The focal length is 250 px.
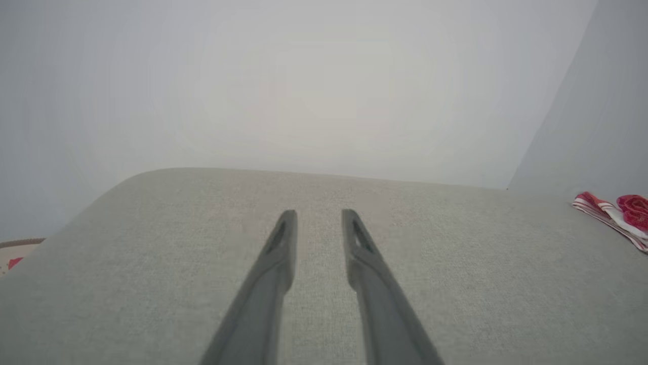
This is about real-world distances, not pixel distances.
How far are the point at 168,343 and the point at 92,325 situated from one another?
0.068 m

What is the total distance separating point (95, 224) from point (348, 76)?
535mm

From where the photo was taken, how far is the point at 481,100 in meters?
0.625

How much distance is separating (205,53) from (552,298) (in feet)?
2.303

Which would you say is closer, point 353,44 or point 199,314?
point 199,314

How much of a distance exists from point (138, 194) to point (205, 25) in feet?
1.229

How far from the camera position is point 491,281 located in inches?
10.22

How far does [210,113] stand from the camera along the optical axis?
0.610 m

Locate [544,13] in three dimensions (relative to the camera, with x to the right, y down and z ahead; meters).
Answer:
(0.492, -0.360, 0.527)

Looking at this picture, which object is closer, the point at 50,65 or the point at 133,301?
the point at 133,301

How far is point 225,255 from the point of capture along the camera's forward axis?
0.883ft

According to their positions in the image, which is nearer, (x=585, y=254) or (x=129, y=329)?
(x=129, y=329)

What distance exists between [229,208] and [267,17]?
0.411 metres

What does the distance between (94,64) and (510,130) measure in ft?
3.415

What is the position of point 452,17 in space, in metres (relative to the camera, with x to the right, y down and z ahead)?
(0.279, -0.342, 0.529)

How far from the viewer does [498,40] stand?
1.823 ft

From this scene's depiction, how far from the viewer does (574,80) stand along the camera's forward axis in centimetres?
59.5

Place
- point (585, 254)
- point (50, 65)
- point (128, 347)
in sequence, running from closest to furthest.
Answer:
point (128, 347) → point (585, 254) → point (50, 65)

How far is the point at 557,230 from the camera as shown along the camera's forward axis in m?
0.343

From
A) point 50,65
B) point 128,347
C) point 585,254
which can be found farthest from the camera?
point 50,65

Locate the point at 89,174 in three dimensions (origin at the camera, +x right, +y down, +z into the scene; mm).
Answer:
(-658, -1, 673)

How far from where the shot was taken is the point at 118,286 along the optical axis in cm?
22.6

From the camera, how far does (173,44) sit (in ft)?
1.738
